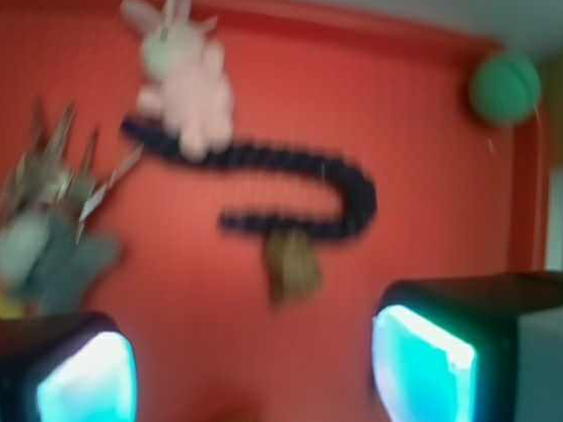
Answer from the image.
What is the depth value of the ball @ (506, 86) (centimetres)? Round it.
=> Measured from the camera, the ball @ (506, 86) is 19 centimetres away.
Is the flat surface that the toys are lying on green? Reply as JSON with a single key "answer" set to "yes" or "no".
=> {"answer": "no"}
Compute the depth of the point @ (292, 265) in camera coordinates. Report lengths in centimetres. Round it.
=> The point @ (292, 265) appears at a camera distance of 17 centimetres.
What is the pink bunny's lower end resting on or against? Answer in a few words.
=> The dark, rope-like strand
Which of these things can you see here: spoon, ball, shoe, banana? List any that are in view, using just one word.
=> Ball
